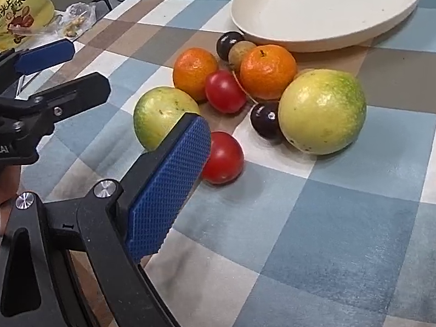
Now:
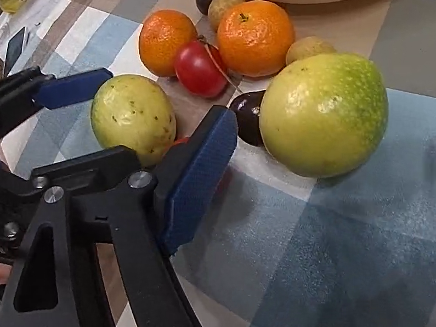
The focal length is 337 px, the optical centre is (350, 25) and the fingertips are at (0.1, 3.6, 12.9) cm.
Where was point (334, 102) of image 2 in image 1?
[332, 91]
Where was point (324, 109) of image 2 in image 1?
[324, 97]
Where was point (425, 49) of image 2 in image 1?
[392, 80]
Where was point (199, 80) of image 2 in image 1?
[224, 98]
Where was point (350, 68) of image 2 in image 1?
[342, 75]
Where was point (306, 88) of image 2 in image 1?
[312, 84]
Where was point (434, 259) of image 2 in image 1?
[404, 211]
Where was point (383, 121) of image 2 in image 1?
[363, 110]
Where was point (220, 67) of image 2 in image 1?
[243, 88]
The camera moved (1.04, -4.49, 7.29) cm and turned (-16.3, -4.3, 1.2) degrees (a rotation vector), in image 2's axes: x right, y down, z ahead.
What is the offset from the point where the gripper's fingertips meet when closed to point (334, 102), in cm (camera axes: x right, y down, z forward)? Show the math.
Same point in image 1: (332, 91)
Lens distortion: small
Without the rotation = (332, 91) rotated by (16.3, 4.3, -1.2) degrees = (358, -6)
Parallax in y = -6 - 102 = -108 px
Pixels from centre = -6 - 25 = -31 px
Depth = (focal length * move down - pixels from centre * move ahead) / parallax = (337 * (-4.49) - (-31) * 7.29) / (-108) = (-1513.13 - (-225.99)) / (-108) = -1287.14 / (-108) = 11.9 cm
Right of the camera = (x - centre x) * depth / focal length = (334 - 350) * 11.9 / 337 = -0.6 cm
Down from the camera = (y - centre y) * depth / focal length = (102 - 25) * 11.9 / 337 = 2.7 cm
Offset = (right, down, depth) - fingertips = (-0.6, 2.7, 11.9) - (0.1, 3.6, 12.9) = (-0.7, -0.9, -1.0) cm
Between the fingers? maybe
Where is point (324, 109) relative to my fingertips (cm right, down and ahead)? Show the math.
Same point in image 1: (324, 97)
Lens distortion: small
Without the rotation = (324, 97) rotated by (16.3, 4.3, -1.2) degrees = (350, 0)
Parallax in y = 0 - 109 = -109 px
Pixels from centre = 0 - 25 = -25 px
Depth = (focal length * move down - pixels from centre * move ahead) / parallax = (337 * (-4.49) - (-25) * 7.29) / (-109) = (-1513.13 - (-182.25)) / (-109) = -1330.88 / (-109) = 12.2 cm
Right of the camera = (x - centre x) * depth / focal length = (324 - 350) * 12.2 / 337 = -0.9 cm
Down from the camera = (y - centre y) * depth / focal length = (109 - 25) * 12.2 / 337 = 3.0 cm
Offset = (right, down, depth) - fingertips = (-0.9, 3.0, 12.2) - (0.1, 3.6, 12.9) = (-1.0, -0.6, -0.7) cm
Between the fingers? yes
